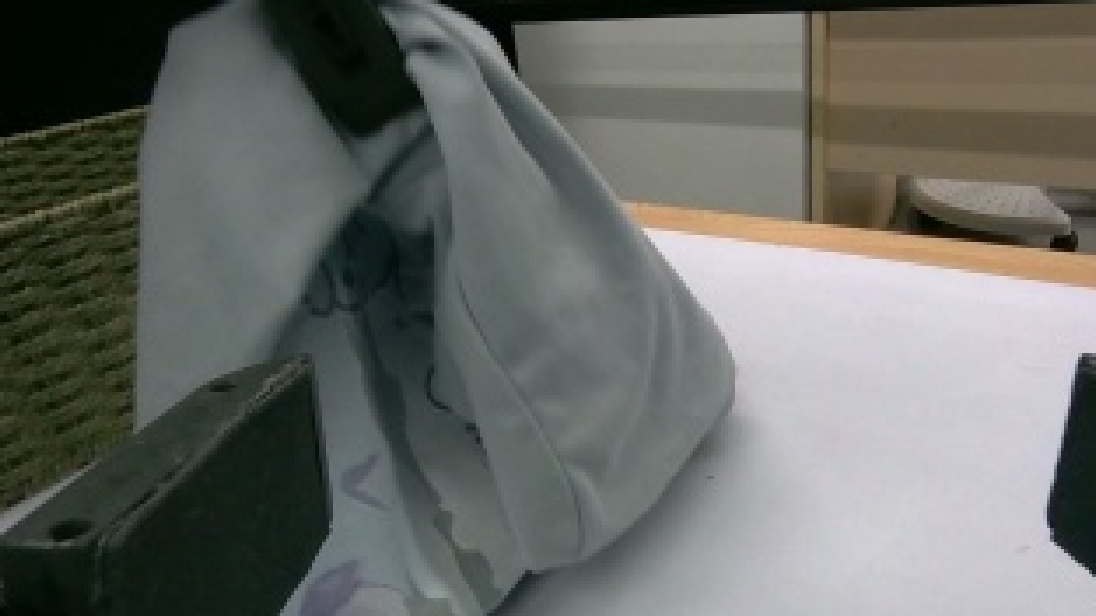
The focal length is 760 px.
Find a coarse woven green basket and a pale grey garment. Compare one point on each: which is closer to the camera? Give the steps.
Coarse woven green basket: at (8, 225), depth: about 32.7 cm
Pale grey garment: at (425, 253), depth: about 22.2 cm
Depths: 22.2 < 32.7
Closer to the camera: pale grey garment
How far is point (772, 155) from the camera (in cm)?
163.3
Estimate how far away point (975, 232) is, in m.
1.872
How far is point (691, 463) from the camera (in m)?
0.318
